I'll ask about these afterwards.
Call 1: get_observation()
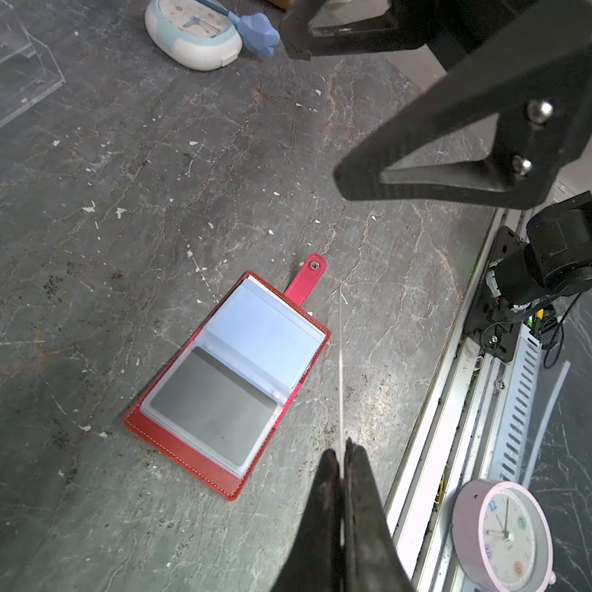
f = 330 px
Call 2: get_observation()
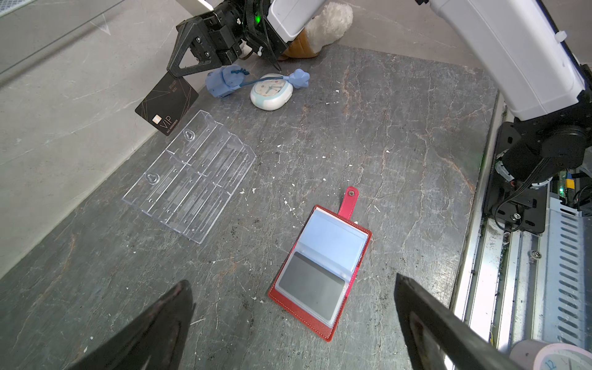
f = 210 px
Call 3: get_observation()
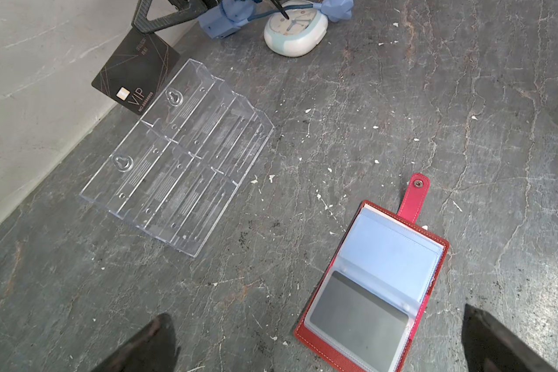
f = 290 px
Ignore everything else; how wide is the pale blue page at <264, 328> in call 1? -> 6.2 centimeters
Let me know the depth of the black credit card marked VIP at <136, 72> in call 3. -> 32.9 centimeters
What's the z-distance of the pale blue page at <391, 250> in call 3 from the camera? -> 32.0 centimeters
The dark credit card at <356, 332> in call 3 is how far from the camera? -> 28.9 centimeters
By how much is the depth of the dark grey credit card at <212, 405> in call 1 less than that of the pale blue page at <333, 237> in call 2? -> 6.6 centimeters
